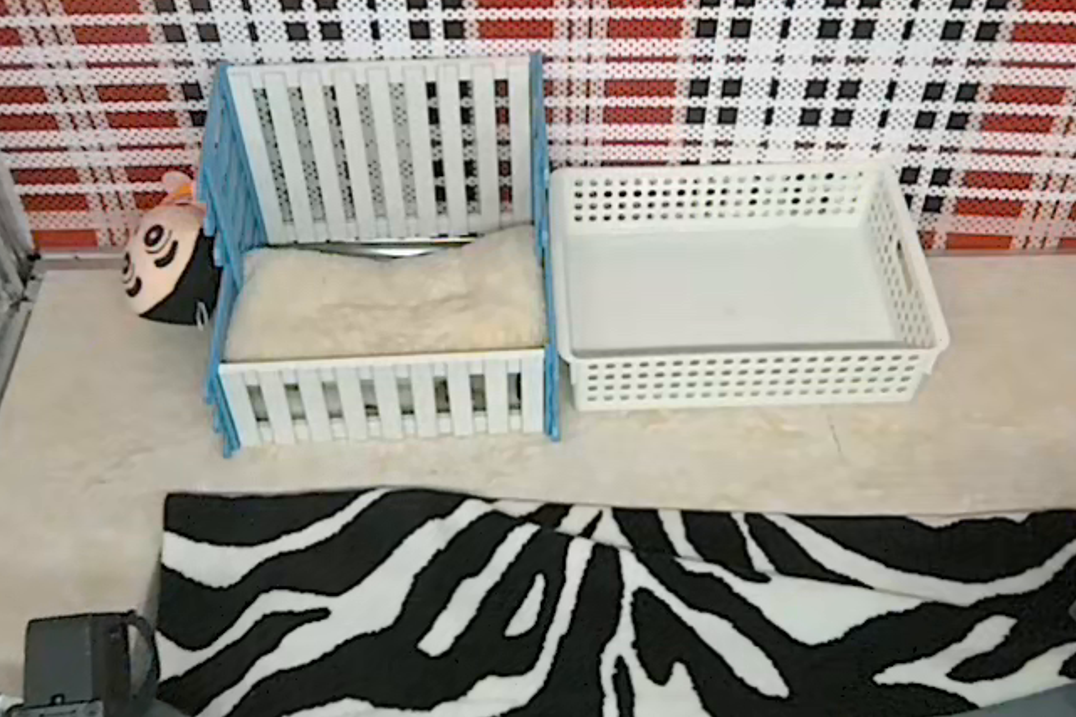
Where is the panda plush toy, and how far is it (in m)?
(168, 267), 1.115 m
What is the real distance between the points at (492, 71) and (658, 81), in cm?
15.6
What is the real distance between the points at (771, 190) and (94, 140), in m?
0.666
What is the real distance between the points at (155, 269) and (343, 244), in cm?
22.5
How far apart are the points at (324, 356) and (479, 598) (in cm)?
25.1
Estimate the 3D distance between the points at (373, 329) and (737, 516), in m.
0.354
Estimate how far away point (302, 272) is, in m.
1.144
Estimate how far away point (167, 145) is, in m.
1.208
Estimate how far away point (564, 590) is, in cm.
97.2
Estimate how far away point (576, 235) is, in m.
1.246
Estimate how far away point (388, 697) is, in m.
0.917
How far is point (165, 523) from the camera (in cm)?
100.6
